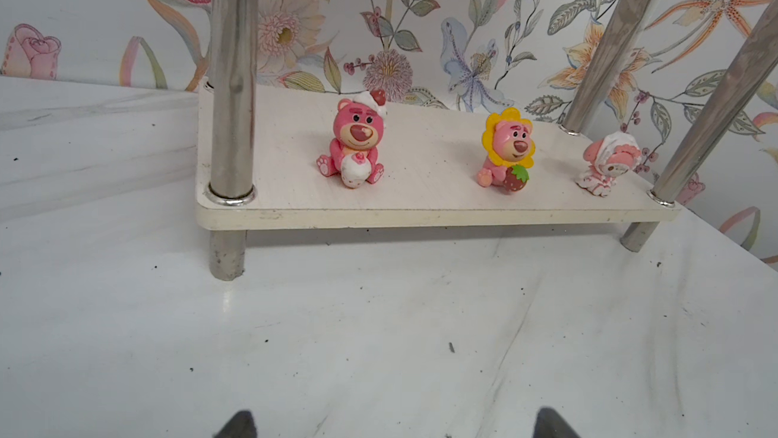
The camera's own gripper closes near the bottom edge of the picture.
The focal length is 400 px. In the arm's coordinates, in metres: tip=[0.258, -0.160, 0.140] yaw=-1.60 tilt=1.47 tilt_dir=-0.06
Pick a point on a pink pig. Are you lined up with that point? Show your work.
Pink pig: pixel (610, 154)
Where the gripper would land, going straight down: below the picture
Offset right in the picture ~ 0.226 m
Offset up in the picture ~ 0.297 m
Picture right, in the arm's axes = (cos(yaw), sin(yaw)) = (cos(-1.60), sin(-1.60)) = (-0.029, -1.000)
Picture up, in the arm's axes = (-sin(yaw), cos(yaw)) = (1.000, -0.029)
Move = offset right * picture right + offset up * picture up = 0.226 * (-0.029, -1.000) + 0.297 * (1.000, -0.029) = (0.290, -0.235) m
New position = tip + move = (0.258, -0.160) + (0.290, -0.235) = (0.548, -0.395) m
Length of the move = sqrt(0.290**2 + (-0.235)**2) = 0.373 m
Lined up (within 0.02 m)? 0.373 >= 0.02, so no
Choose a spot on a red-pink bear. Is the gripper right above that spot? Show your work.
Red-pink bear: pixel (360, 120)
Where the gripper would land, going straight down: below the picture
Offset right in the picture ~ -0.017 m
Offset up in the picture ~ 0.218 m
Picture right, in the arm's axes = (cos(yaw), sin(yaw)) = (cos(-1.60), sin(-1.60)) = (-0.029, -1.000)
Picture up, in the arm's axes = (-sin(yaw), cos(yaw)) = (1.000, -0.029)
Move = offset right * picture right + offset up * picture up = -0.017 * (-0.029, -1.000) + 0.218 * (1.000, -0.029) = (0.218, 0.011) m
New position = tip + move = (0.258, -0.160) + (0.218, 0.011) = (0.476, -0.149) m
Length of the move = sqrt(0.218**2 + 0.011**2) = 0.218 m
Lined up (within 0.02 m)? 0.218 >= 0.02, so no
